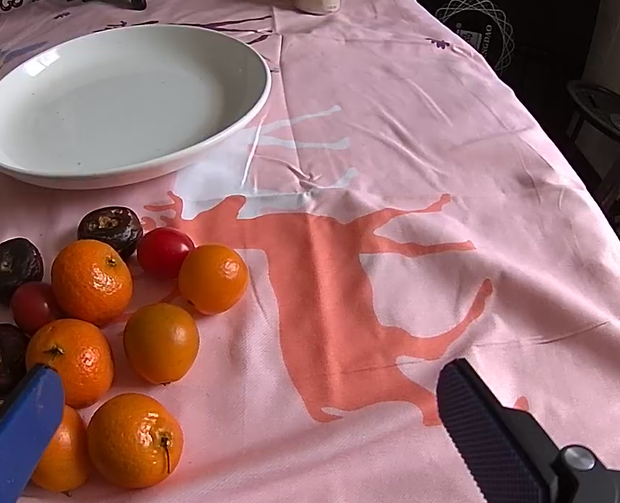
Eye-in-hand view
[INFO] the point at (539, 290) z-depth: 25.2 cm
[INFO] the point at (196, 207)-the point at (215, 121) closer to camera: the point at (196, 207)
[INFO] the point at (253, 250) vs the point at (415, 95) closest: the point at (253, 250)
[INFO] depth to the point at (468, 207): 30.7 cm
[INFO] the point at (595, 12) depth: 113.0 cm
[INFO] distance between the point at (196, 207) and the point at (468, 207): 19.0 cm
